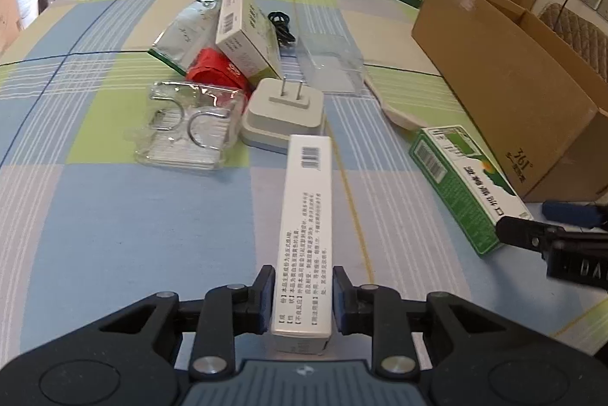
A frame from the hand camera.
Starting from the centre of the picture, which direction leads toward the cardboard box near 563,138, right or left?

right

If this photo were flipped top to bottom, which half would the part of the cardboard box near 563,138 appear in, right or left?

right

